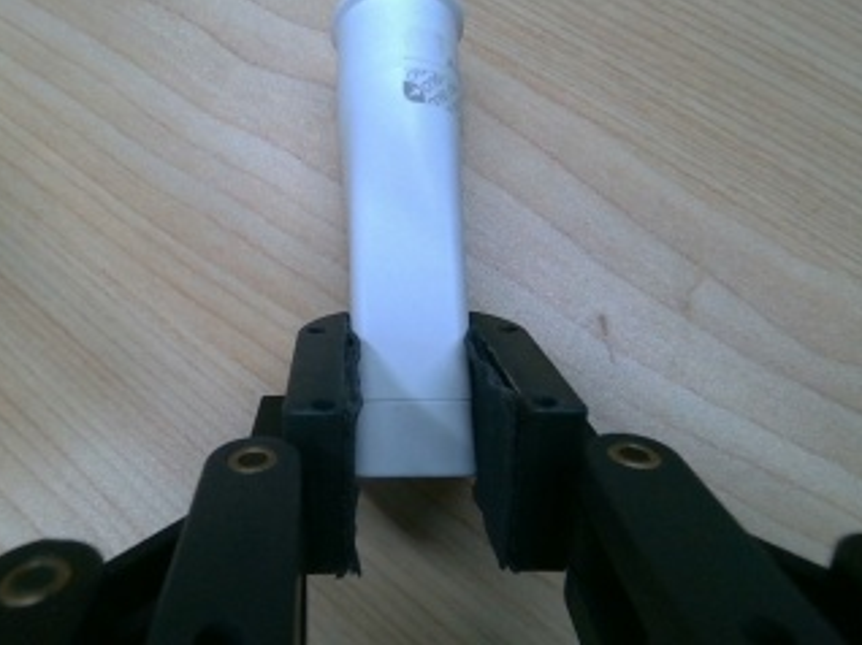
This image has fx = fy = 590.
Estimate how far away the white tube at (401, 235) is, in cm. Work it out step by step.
Physical size ≈ 1.6 cm
Opposite edges: (352, 237), (463, 233)
Size in the image = √((463 - 352)² + (237 - 233)²) = 111 px
Distance from the camera = focal length × physical size / size in the image = 590 × 1.6 / 111 = 8.5 cm
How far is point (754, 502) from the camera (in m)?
0.107
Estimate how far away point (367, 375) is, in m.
0.084
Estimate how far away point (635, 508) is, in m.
0.058
